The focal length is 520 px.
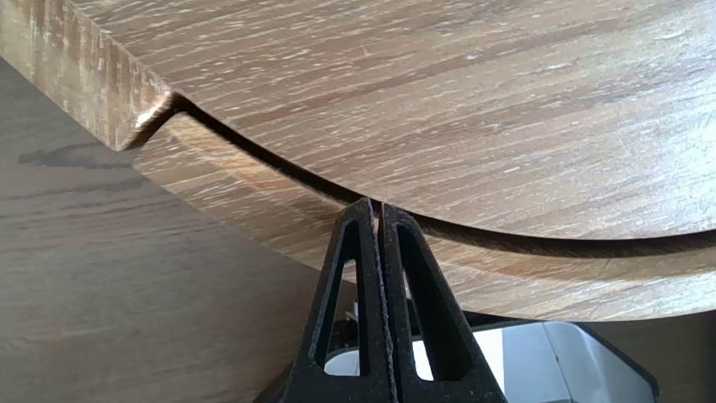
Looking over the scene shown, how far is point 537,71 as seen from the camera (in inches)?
5.15

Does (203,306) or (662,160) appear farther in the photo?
(203,306)

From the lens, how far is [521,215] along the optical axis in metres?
0.137

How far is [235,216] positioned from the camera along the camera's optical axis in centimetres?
12.6

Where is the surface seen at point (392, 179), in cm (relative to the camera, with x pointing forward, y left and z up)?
(13.1, -0.8, 0.5)

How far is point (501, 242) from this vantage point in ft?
0.457

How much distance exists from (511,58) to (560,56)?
0.012 m

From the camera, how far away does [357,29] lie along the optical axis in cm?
12.4

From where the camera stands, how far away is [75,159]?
69.0cm

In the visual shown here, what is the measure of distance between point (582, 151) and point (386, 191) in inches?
2.01

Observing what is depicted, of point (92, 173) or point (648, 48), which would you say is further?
point (92, 173)

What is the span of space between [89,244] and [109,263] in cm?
3.8

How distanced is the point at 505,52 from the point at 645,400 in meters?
0.587

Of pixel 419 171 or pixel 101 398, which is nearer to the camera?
pixel 419 171

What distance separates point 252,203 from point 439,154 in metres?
0.048

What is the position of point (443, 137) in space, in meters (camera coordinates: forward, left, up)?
(0.132, -0.021, 0.016)

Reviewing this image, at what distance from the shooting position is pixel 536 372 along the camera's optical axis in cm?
53.7

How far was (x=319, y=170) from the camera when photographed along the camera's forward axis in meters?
0.127

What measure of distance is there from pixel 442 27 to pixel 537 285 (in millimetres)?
68

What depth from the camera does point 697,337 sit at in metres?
0.767

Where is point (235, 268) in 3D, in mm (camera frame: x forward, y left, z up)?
(751, 179, -98)
